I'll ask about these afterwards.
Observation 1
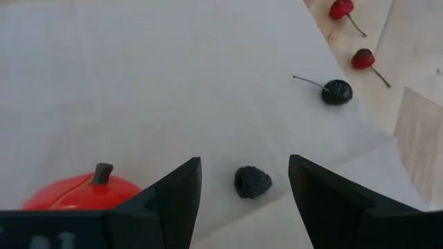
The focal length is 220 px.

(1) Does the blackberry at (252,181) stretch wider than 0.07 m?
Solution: No
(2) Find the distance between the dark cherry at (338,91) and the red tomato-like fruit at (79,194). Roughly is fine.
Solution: About 0.21 m
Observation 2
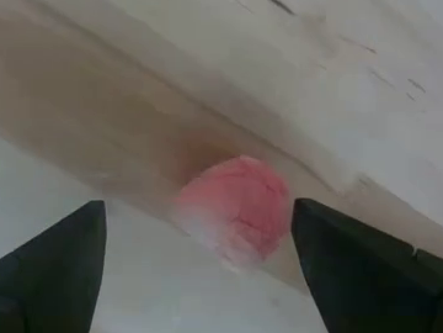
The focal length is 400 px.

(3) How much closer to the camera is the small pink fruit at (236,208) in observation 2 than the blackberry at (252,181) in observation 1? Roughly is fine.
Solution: 0.06 m
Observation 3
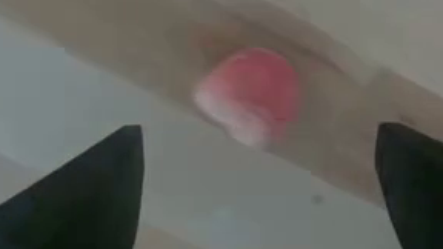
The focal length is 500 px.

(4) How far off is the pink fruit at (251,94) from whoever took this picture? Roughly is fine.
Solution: About 0.15 m
